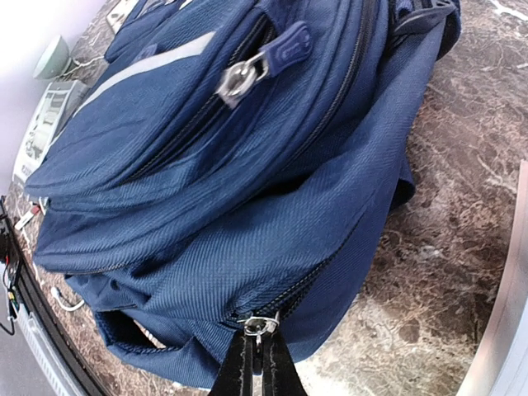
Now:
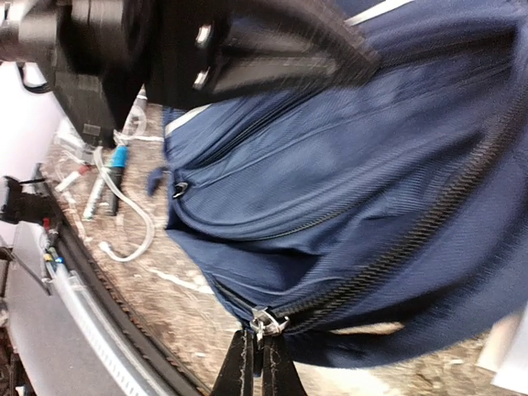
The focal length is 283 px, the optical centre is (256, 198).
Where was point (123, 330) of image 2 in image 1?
[77, 376]
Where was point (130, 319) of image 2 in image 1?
[82, 367]
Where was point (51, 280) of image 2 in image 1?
[15, 318]
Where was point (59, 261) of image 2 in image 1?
[20, 301]
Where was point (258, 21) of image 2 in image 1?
moved
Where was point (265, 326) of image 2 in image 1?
moved
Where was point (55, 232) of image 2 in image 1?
[16, 271]
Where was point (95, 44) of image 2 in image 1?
moved
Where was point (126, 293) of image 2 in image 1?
[77, 341]
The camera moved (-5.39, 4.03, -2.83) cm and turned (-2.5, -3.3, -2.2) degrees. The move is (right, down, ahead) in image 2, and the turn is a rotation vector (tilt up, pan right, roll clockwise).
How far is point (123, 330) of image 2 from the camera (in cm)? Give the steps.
Match in image 1: (77, 376)
Lens distortion: too large to triangulate
Depth ≈ 33.0 cm
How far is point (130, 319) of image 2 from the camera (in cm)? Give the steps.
Match in image 1: (82, 367)
Lens distortion: too large to triangulate
Depth ≈ 32.6 cm
